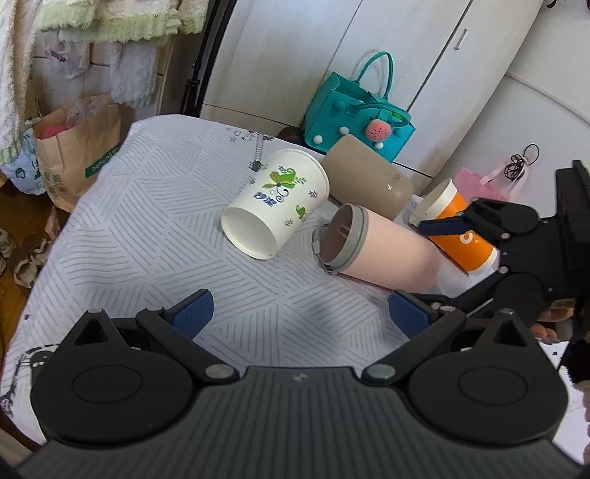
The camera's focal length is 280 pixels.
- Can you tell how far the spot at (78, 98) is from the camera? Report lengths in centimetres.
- 76.3 cm
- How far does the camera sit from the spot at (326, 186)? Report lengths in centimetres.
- 24.8 cm
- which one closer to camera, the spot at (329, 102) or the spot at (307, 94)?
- the spot at (329, 102)
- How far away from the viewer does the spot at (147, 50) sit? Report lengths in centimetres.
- 60.6 cm
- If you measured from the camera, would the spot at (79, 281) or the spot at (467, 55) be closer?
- the spot at (79, 281)
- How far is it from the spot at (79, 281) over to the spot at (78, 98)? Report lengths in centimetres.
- 113.3 cm
